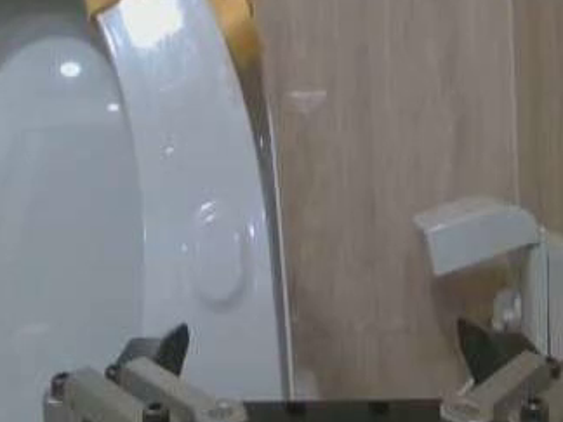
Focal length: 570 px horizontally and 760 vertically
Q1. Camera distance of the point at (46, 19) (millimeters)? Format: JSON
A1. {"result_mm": 429}

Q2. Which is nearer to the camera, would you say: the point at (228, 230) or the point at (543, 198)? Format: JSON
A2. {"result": "point at (228, 230)"}

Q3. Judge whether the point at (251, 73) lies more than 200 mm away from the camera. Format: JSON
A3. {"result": true}

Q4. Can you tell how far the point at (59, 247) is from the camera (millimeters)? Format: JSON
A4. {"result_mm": 412}

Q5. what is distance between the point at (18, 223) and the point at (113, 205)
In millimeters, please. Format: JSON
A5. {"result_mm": 72}

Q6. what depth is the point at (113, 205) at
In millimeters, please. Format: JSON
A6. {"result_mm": 410}

